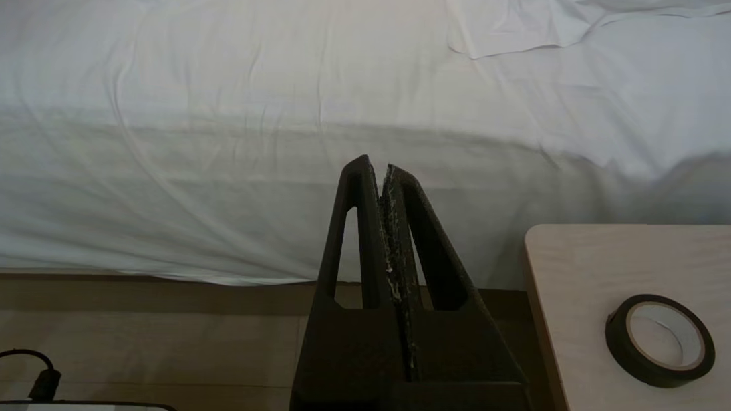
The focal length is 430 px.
Which is the more faraway one, the bed at pixel (188, 175) or point (137, 386)?
a. point (137, 386)
b. the bed at pixel (188, 175)
a. point (137, 386)
I'd like the distance from the camera to point (80, 83).
a. 36.4 centimetres
b. 18.3 centimetres
a. 36.4 centimetres
Let me know the depth of point (677, 140).
a. 12.1 centimetres
b. 36.4 centimetres
c. 21.0 centimetres
b. 36.4 centimetres
From the camera's point of view, is point (309, 69) more than 80 centimetres away?
a. No
b. Yes
a. No
How far is point (278, 107) from where the picture was taken?
a. 35.6 centimetres
b. 18.8 centimetres
c. 9.9 centimetres
a. 35.6 centimetres
Estimate the distance from the camera to point (346, 81).
a. 20.1 centimetres
b. 36.1 centimetres
c. 11.2 centimetres
b. 36.1 centimetres
Compute the norm of the vector from point (309, 69) to the bed at pixel (188, 175).
a. 14.3 centimetres
b. 28.3 centimetres
c. 3.7 centimetres
d. 7.3 centimetres
a. 14.3 centimetres
